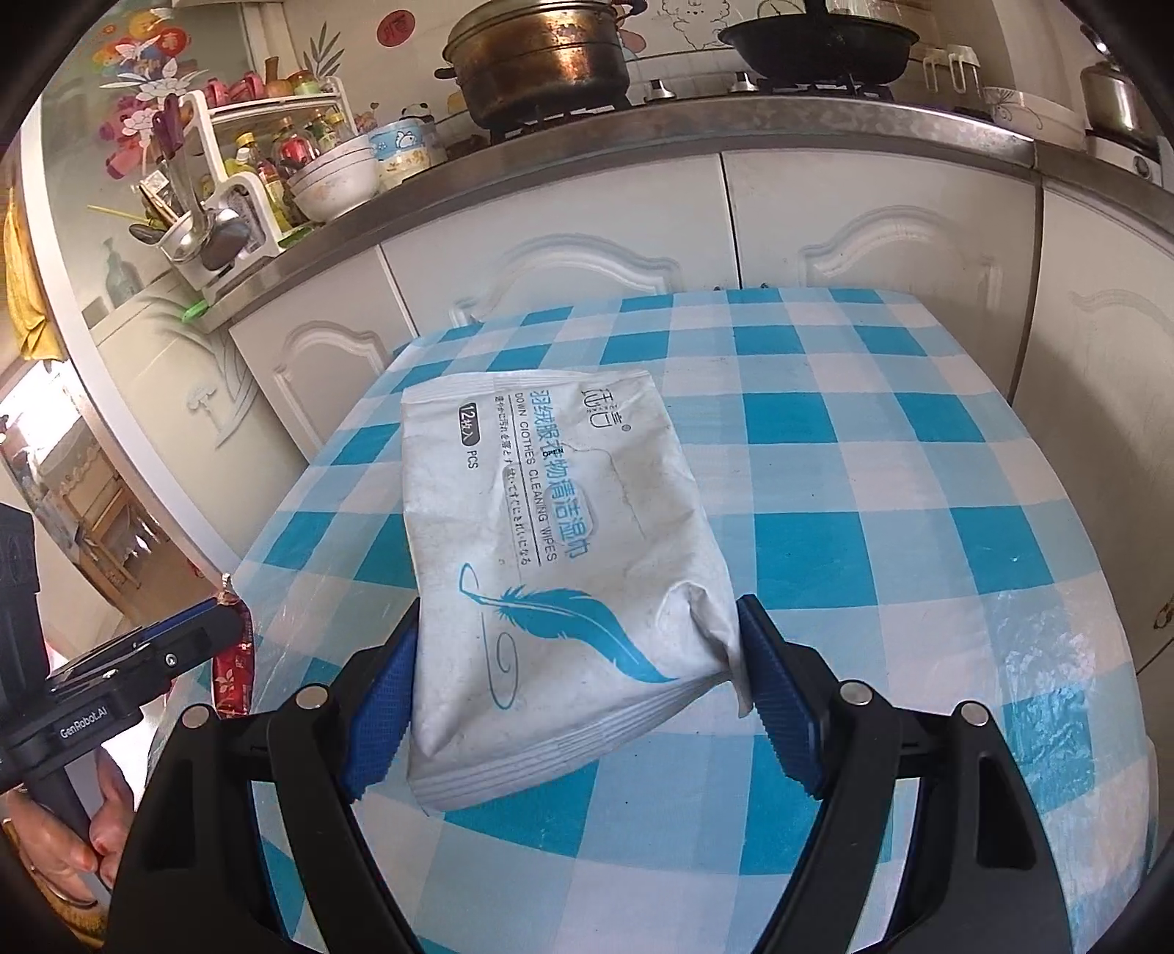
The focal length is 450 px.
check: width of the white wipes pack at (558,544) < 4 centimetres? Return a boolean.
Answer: False
